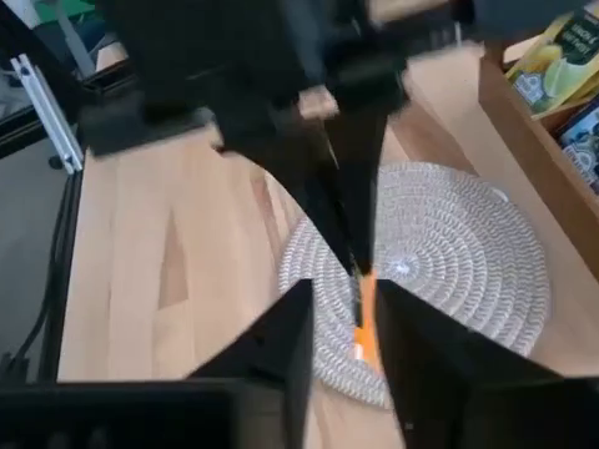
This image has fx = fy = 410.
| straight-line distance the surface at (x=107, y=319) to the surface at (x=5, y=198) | 2.297 m. |
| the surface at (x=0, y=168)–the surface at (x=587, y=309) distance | 2.897 m. |
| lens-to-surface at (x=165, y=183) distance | 0.455 m. |
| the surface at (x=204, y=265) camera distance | 0.375 m. |
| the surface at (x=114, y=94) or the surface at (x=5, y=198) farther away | The surface at (x=5, y=198). |
